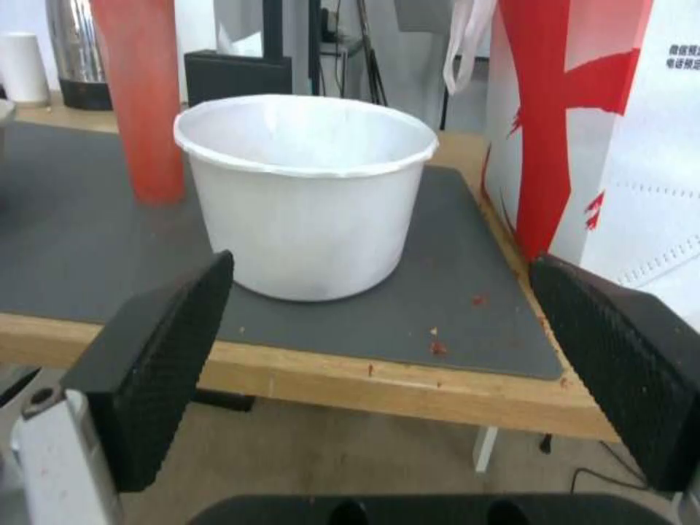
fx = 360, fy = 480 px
1. What's the range from the camera to the spot at [607, 67]? Tell me briefly.
About 9.3 inches.
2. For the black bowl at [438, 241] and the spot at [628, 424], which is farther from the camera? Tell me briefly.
No black bowl in view, so I can't say.
3. Find the takeout bag and give the pixel.
[620, 124]
4. Relative to the white round bowl at [306, 194], how far back does the spot at [230, 426] sit? Tell me briefly.
38.1 inches farther.
5. The spot at [198, 46] vs the spot at [149, 93], which is nearer the lens? Tell me briefly.
The spot at [149, 93] sits closer.
